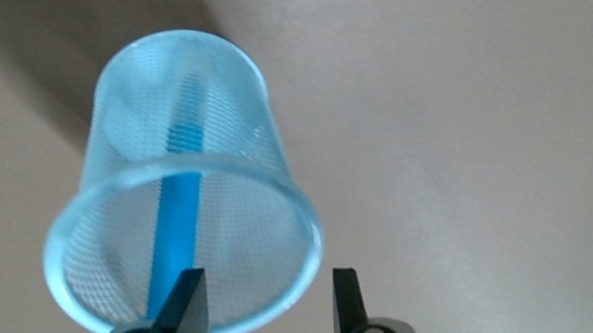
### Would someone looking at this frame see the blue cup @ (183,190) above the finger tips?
Yes

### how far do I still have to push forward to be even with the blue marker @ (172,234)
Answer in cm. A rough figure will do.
2

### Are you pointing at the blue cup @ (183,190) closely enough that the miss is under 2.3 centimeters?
No

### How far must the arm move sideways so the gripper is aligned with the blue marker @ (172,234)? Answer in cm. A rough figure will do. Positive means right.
-4

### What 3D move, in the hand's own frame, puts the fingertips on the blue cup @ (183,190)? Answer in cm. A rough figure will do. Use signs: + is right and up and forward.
(-3, 3, 3)

